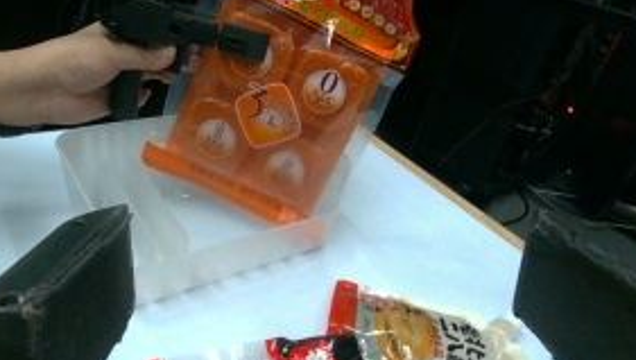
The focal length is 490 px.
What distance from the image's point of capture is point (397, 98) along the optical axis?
1759mm

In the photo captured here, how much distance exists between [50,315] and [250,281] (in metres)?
0.376

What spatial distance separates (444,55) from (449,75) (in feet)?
0.261

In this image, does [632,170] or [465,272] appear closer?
[465,272]

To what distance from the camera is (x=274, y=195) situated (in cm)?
44.7

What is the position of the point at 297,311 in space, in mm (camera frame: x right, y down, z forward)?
(-18, 111, 411)

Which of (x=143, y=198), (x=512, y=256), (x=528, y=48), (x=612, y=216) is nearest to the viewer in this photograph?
(x=143, y=198)

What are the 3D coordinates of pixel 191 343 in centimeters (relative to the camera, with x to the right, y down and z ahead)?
(-9.6, 12.3, 35.9)

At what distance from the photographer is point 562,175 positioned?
7.074 feet

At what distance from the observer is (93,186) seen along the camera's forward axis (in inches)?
17.32

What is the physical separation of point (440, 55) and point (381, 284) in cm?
128.8

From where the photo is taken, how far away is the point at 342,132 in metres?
0.426

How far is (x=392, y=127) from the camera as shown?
179.5cm

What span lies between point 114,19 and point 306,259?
0.869ft

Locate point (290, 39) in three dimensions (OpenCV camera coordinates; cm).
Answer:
(-2.3, -11.3, 40.6)

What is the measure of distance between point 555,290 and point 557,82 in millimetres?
2000

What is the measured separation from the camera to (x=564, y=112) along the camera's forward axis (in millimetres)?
2002

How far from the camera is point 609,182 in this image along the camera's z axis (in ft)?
5.509

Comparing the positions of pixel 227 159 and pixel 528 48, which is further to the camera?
pixel 528 48

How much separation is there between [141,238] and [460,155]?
4.758ft

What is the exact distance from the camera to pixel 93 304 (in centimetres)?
7.2

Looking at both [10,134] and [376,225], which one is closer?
[10,134]

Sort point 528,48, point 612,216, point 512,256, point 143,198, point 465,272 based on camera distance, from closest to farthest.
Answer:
point 143,198, point 465,272, point 512,256, point 528,48, point 612,216
